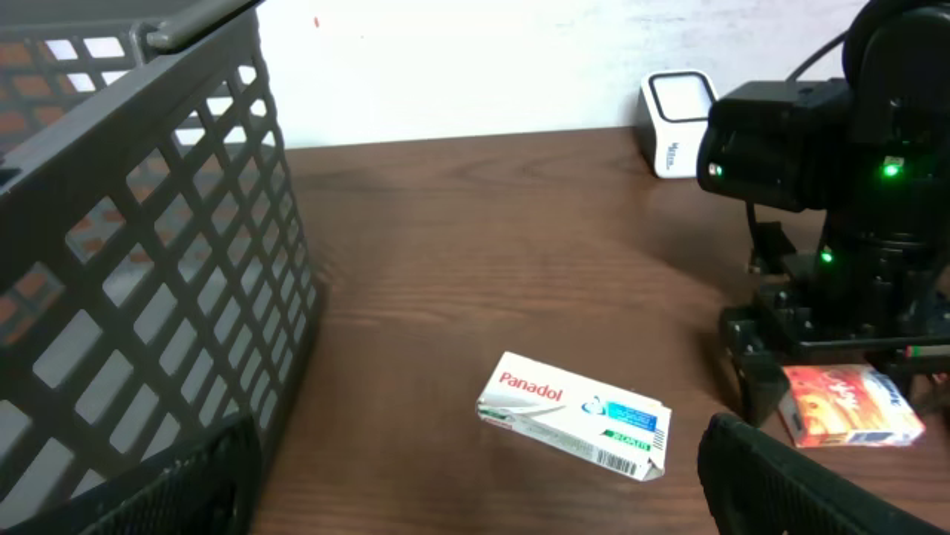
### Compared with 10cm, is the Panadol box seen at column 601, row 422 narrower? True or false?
True

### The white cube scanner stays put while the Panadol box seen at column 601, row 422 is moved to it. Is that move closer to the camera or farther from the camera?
farther

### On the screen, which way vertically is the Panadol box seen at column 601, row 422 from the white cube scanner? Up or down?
down

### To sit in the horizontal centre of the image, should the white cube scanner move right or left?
left

